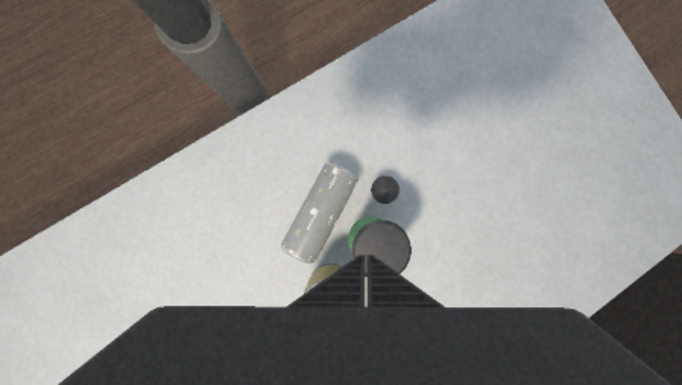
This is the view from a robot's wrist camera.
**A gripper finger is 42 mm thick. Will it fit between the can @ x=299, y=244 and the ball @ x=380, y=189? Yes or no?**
no

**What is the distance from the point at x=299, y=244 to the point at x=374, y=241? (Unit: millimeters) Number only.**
112

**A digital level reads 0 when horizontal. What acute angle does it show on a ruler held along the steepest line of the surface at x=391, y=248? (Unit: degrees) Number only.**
0

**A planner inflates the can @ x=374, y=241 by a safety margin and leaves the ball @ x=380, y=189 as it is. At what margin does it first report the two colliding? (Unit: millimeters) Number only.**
21

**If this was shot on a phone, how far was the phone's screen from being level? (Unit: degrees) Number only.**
3

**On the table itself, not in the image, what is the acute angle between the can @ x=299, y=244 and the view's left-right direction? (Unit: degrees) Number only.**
62

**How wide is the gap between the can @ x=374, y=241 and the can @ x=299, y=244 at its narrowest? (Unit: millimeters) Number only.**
23

